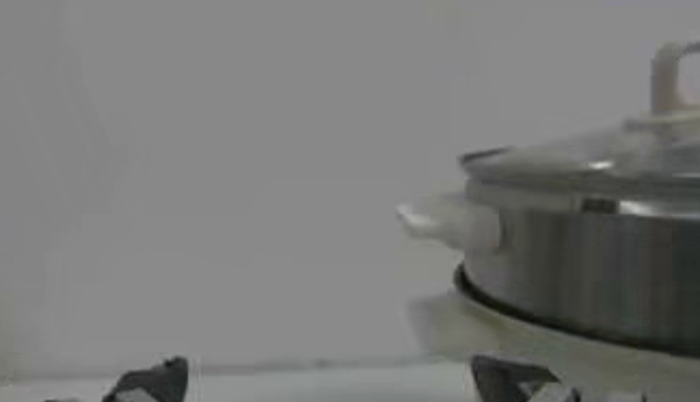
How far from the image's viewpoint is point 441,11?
684 mm

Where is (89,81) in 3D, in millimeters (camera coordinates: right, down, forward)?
(-248, -114, 657)

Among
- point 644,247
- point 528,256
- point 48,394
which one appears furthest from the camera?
point 48,394

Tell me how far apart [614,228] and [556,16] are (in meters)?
0.447

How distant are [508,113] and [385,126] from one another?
12.1 centimetres

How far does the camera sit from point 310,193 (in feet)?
2.274

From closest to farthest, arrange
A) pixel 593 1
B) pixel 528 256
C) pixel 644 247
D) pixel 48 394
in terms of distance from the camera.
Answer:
pixel 644 247 < pixel 528 256 < pixel 48 394 < pixel 593 1

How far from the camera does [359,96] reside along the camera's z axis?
27.02 inches

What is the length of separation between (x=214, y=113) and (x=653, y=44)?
430 millimetres

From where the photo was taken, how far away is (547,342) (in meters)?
0.330

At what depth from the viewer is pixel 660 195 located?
0.288 metres

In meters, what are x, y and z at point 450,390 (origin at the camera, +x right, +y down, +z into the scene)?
(0.089, 0.170, 0.646)

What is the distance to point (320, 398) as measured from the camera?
629 millimetres

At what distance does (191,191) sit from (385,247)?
198 millimetres

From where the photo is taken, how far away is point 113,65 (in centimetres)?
65.8

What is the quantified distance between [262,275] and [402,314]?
14.6 centimetres

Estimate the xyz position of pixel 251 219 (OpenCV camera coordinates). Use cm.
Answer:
(-9.7, 1.8, 69.0)

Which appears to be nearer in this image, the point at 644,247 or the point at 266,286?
the point at 644,247

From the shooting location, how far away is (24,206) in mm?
664

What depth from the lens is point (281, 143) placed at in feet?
2.244

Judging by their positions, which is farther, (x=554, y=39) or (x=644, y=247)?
(x=554, y=39)

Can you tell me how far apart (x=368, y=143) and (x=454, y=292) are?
1.000 feet
